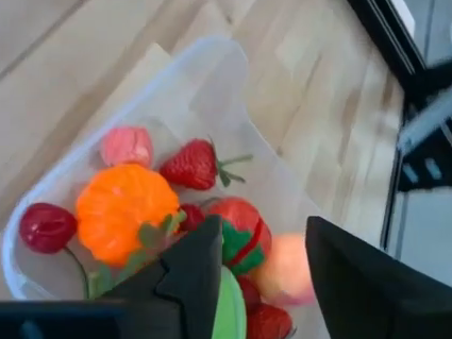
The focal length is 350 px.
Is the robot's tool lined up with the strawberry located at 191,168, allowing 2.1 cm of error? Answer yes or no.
no

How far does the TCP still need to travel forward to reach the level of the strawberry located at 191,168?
approx. 10.1 cm

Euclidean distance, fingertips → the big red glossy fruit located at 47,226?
approx. 10.1 cm

